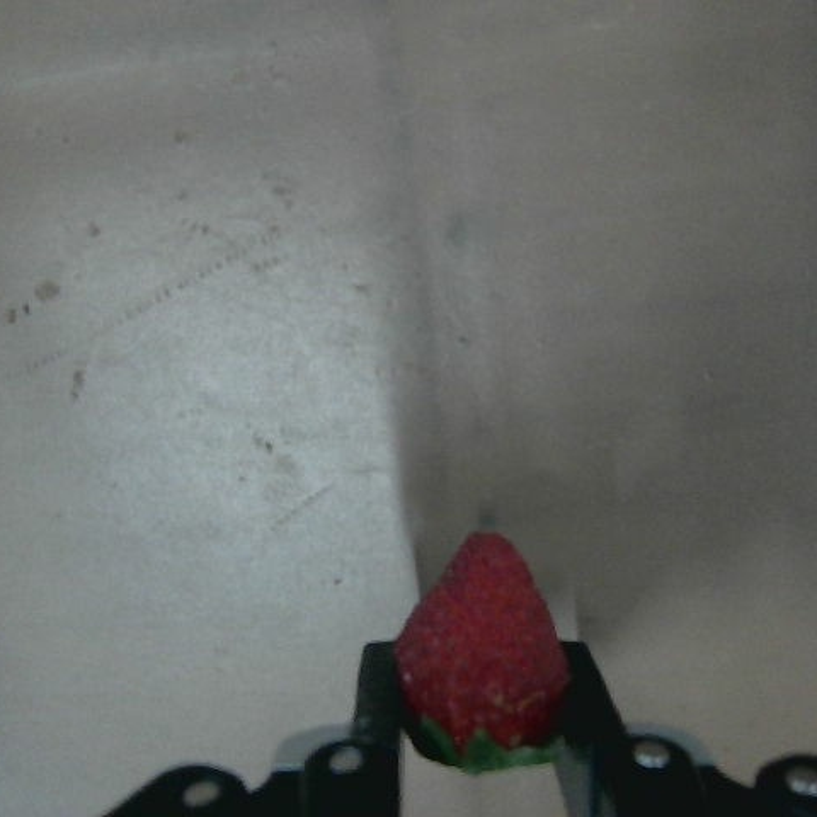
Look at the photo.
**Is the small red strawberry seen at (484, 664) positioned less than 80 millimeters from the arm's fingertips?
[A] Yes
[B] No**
[A]

